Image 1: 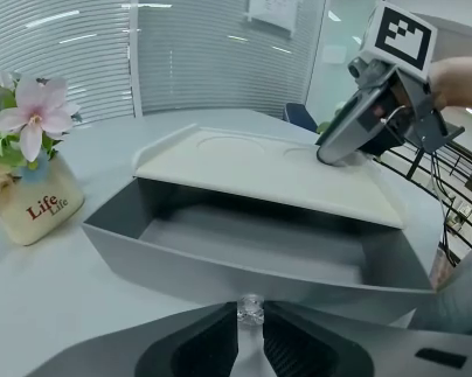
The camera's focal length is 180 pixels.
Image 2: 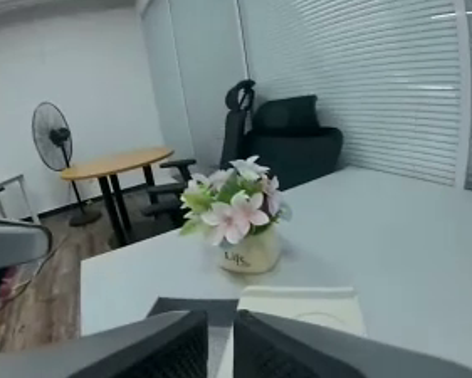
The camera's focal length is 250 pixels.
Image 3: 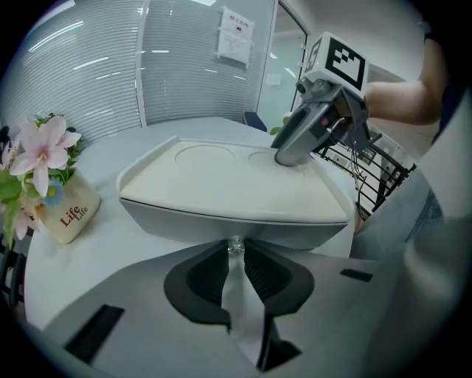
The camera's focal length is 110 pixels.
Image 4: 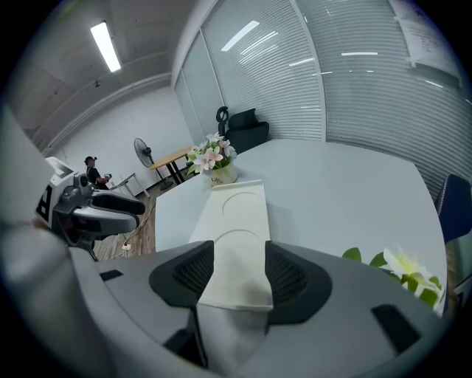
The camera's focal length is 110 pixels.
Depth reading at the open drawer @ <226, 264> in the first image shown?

The camera is 0.093 m from the open drawer @ <226, 264> in the first image shown.

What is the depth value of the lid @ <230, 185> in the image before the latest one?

It's 0.121 m away.

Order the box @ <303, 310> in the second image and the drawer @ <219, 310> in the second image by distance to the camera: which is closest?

Should be the box.

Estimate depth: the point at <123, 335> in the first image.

It's roughly 0.045 m from the lens.

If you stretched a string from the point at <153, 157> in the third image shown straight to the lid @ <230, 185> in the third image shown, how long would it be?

Straight line: 0.107 m.

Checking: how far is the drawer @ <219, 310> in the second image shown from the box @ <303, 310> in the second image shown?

Roughly 0.130 m.

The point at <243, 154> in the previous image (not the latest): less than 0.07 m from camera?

no

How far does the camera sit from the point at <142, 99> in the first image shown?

0.733 m.

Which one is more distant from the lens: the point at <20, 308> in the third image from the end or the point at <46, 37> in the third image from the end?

The point at <46, 37> in the third image from the end, by depth.

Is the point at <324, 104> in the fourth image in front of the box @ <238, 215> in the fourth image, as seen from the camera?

no

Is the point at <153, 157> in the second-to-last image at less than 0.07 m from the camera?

no

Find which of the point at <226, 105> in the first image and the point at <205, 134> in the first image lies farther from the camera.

The point at <226, 105> in the first image, I'd say.

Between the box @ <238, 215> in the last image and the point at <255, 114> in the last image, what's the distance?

About 1.044 m.

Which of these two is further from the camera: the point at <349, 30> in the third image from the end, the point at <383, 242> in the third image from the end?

I think the point at <349, 30> in the third image from the end.

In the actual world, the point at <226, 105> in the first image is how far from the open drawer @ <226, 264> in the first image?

Approximately 1.008 m.

